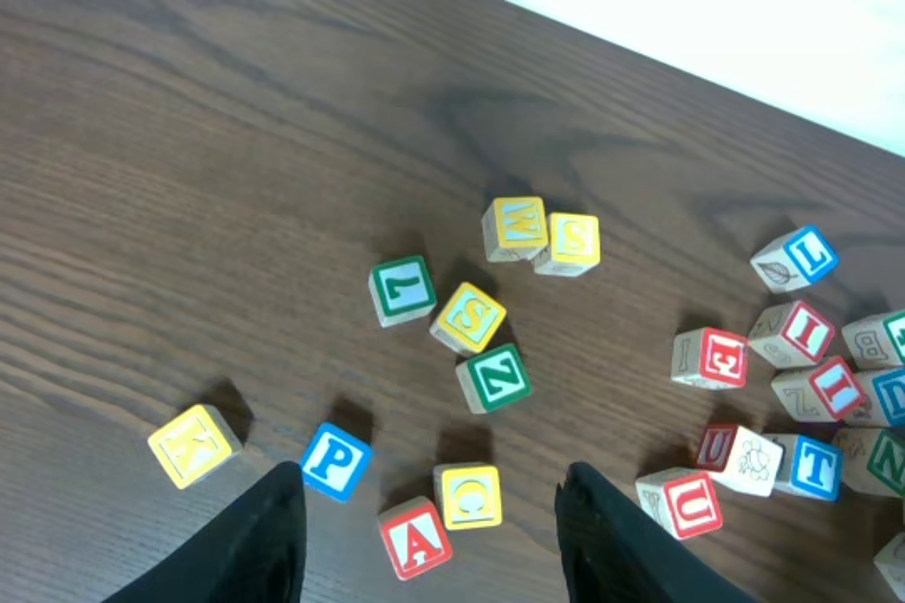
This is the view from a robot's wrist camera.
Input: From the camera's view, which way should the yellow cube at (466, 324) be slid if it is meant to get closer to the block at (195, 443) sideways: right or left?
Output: left
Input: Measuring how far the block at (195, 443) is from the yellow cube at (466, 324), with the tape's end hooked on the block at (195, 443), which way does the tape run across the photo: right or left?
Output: right
